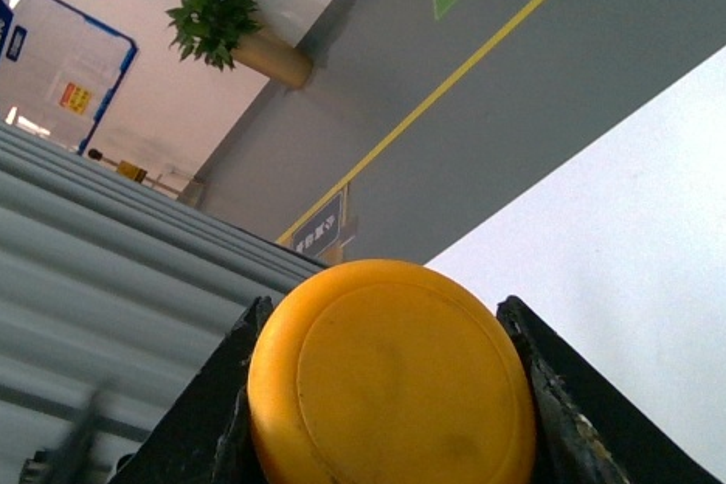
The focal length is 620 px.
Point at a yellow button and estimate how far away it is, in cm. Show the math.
Position in the image: (391, 401)
Endpoints: (250, 402), (529, 402)
Apparent size = 529 - 250 = 279 px
Physical size ≈ 3.6 cm
Distance = focal length * physical size / apparent size = 620 * 3.6 / 279 = 8.0 cm
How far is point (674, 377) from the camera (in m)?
0.394
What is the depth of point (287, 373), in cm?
7.5
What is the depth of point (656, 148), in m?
0.484
